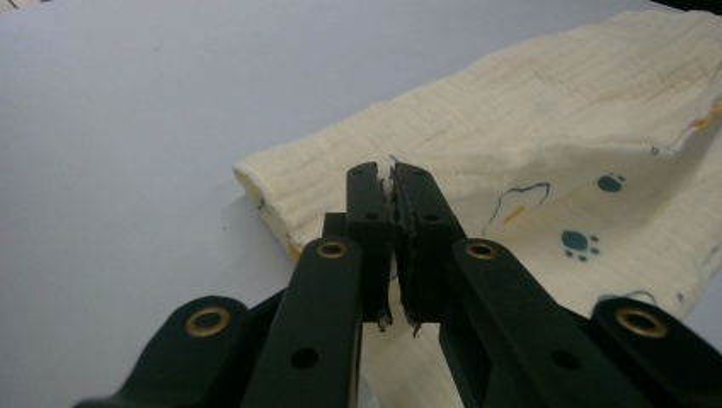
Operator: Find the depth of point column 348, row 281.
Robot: 7 centimeters.
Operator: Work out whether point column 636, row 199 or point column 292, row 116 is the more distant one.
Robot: Point column 292, row 116.
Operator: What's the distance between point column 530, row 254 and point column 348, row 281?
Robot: 10 centimeters.
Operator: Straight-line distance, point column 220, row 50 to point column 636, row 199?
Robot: 26 centimeters.
